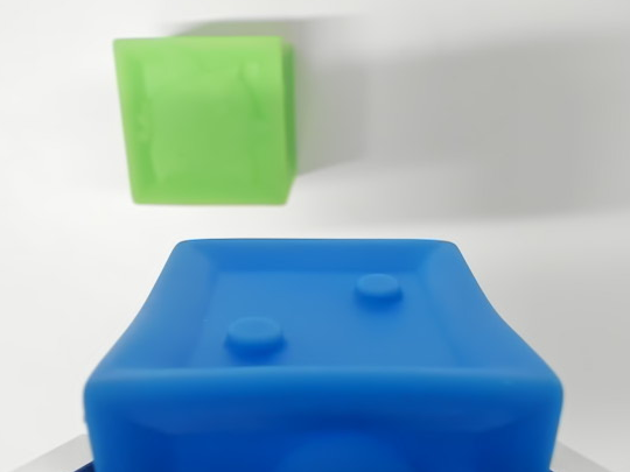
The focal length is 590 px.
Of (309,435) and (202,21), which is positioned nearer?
(309,435)

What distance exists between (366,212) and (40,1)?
156 mm

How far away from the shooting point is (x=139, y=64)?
195mm

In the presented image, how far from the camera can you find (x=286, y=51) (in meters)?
0.216

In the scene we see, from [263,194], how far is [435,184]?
0.275 feet

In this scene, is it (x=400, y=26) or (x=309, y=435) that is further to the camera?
(x=400, y=26)

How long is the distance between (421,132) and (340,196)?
44 millimetres

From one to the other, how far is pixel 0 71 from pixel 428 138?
0.178m

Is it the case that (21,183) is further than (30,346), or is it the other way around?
(30,346)

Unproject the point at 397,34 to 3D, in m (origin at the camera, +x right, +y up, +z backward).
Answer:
(0.033, 0.080, -0.236)

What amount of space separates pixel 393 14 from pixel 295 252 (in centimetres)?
16.3

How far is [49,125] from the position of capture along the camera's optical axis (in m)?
0.253

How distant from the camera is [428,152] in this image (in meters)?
0.248

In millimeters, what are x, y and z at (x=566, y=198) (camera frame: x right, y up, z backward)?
(108, 16, -251)

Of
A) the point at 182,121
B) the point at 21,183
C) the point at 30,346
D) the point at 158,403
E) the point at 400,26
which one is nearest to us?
the point at 158,403

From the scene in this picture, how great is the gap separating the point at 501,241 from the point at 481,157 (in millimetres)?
39

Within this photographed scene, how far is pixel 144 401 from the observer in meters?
0.070

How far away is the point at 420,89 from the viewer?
242 millimetres

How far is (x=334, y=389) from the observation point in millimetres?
70

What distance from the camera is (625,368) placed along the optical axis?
272 millimetres

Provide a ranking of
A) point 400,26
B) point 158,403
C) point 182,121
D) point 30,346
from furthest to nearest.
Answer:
point 30,346
point 400,26
point 182,121
point 158,403

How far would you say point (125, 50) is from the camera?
0.633ft

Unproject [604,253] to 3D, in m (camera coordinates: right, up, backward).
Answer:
(0.127, -0.008, -0.257)
